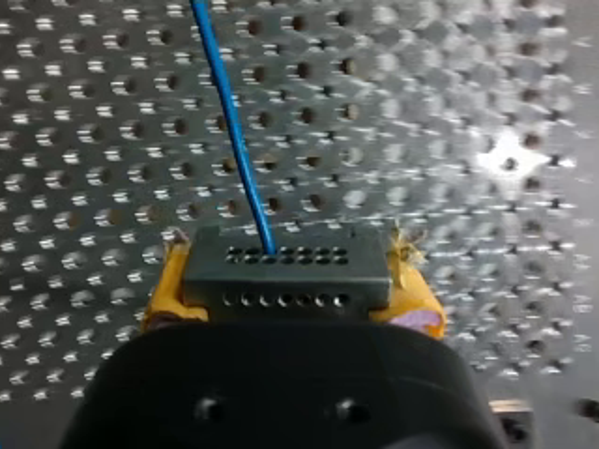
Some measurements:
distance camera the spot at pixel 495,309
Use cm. Roughly 28.9 centimeters from the viewpoint.
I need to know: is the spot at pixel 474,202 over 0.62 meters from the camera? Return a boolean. false
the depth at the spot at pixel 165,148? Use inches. Somewhere near 10.4 inches.
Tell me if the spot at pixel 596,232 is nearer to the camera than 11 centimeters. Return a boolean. false
